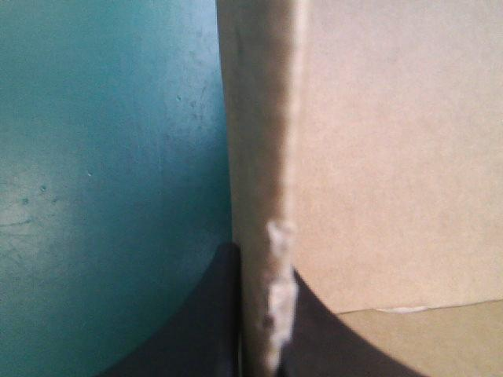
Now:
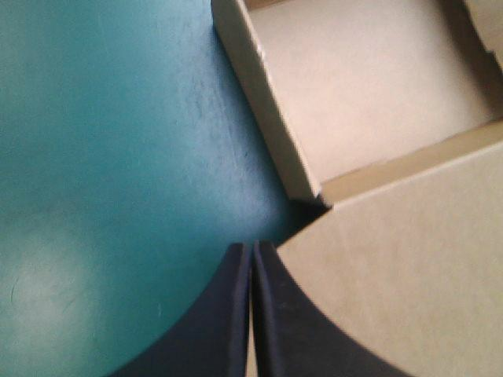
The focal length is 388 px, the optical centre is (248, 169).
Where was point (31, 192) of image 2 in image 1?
out of view
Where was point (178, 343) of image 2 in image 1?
on the gripper
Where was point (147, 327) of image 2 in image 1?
out of view
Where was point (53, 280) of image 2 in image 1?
out of view
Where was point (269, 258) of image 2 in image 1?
on the gripper
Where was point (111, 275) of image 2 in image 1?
out of view
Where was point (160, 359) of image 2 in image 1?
on the gripper
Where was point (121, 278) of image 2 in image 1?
out of view
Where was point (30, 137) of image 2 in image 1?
out of view
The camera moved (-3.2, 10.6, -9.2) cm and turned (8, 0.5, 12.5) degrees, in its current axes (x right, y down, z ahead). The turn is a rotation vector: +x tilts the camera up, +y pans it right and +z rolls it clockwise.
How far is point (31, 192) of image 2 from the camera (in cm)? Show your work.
Same point in image 1: out of view, so can't triangulate
Depth ≈ 32.3 cm
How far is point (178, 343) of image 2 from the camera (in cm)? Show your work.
Same point in image 1: it moves with the camera, so can't triangulate
Depth ≈ 6.7 cm
